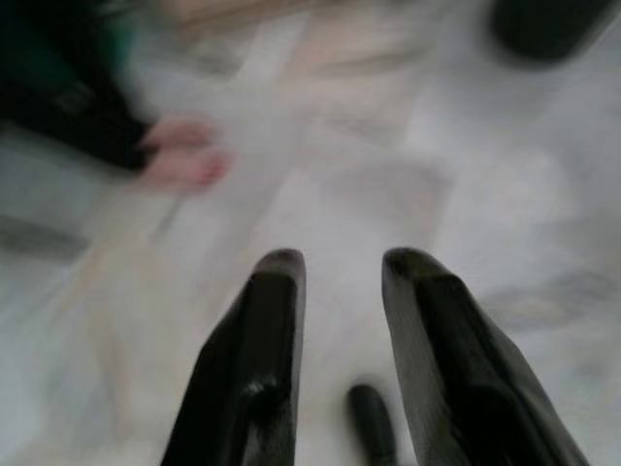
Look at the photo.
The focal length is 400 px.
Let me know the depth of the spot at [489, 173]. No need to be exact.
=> 32 inches from the camera.
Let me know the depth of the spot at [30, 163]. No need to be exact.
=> 36 inches from the camera.
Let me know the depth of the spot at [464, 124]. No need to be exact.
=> 33 inches from the camera.
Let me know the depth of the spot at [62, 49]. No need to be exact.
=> 30 inches from the camera.
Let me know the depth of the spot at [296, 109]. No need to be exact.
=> 34 inches from the camera.
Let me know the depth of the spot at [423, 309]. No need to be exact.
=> 3 inches from the camera.
